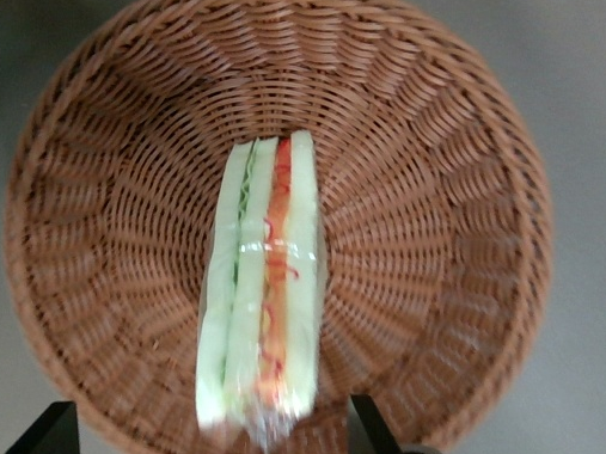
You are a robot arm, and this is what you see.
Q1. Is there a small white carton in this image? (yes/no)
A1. No.

Q2. Where in the image do you see a sandwich, and how far from the camera (in centimeters)?
A2. (258,277), 20.4 centimetres

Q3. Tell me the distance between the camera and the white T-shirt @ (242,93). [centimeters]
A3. I don't see any white T-shirt in this image.

Q4. How far from the camera would you say pixel (219,425) is? [centimeters]
A4. 18.0 centimetres.

